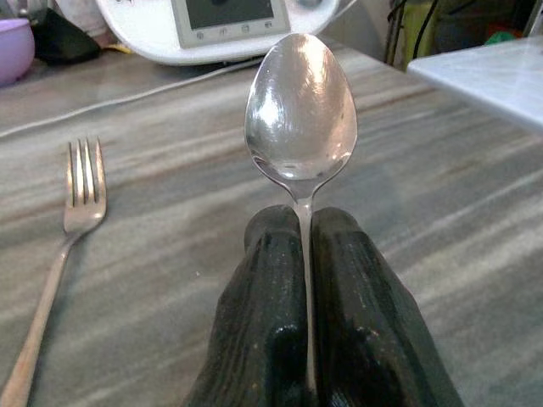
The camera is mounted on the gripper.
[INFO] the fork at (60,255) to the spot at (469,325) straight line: 7.1 inches
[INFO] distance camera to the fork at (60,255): 6.6 inches
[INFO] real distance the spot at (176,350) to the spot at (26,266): 3.8 inches
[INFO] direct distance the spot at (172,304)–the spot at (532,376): 5.0 inches
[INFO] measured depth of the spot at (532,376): 4.2 inches
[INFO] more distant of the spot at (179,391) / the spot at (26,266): the spot at (26,266)
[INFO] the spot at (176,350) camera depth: 4.9 inches
